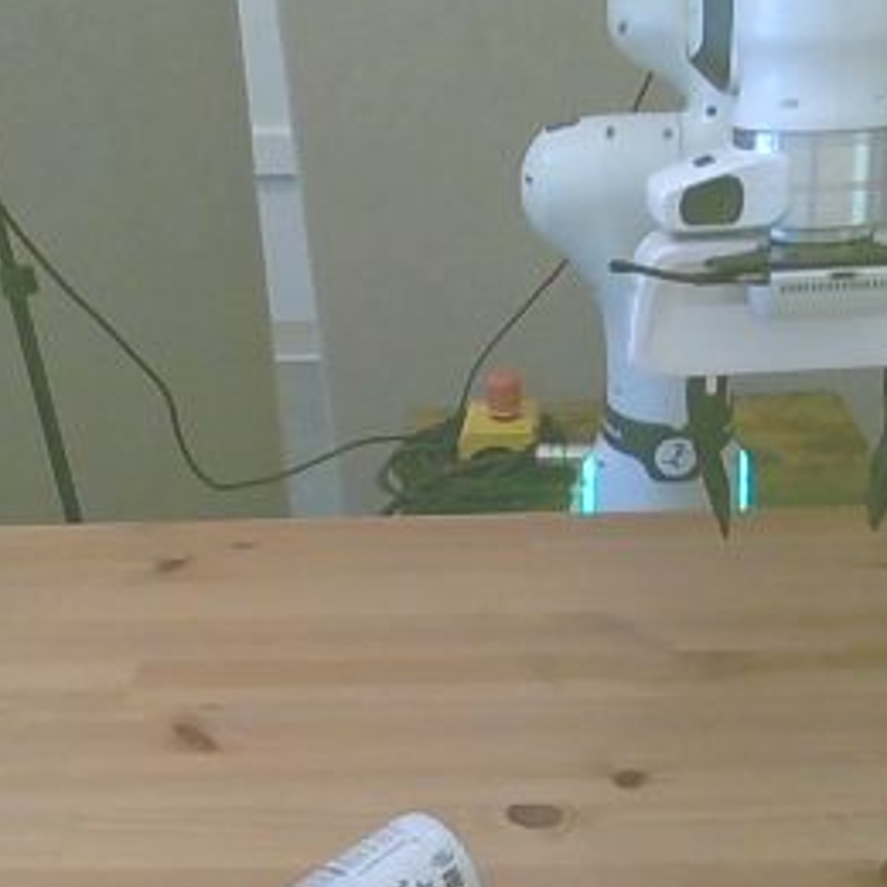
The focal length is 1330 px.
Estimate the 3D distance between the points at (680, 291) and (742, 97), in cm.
9.8
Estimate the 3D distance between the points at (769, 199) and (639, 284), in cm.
7.6
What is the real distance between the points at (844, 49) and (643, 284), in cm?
14.3
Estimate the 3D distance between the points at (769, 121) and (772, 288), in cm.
8.6
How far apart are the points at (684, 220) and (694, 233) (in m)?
0.009
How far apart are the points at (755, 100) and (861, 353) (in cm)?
14.2
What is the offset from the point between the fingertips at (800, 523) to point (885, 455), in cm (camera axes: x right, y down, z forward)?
4.0, -3.6, -3.0
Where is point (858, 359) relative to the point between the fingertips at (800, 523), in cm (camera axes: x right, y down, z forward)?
1.6, -8.3, -5.9
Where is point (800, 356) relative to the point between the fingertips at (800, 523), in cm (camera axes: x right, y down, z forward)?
-1.5, -8.5, -6.0
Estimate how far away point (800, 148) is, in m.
0.638
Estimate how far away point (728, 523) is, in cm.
75.4
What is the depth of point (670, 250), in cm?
67.5
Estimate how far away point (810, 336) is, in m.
0.700
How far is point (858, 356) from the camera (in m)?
0.704
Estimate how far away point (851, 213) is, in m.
0.649
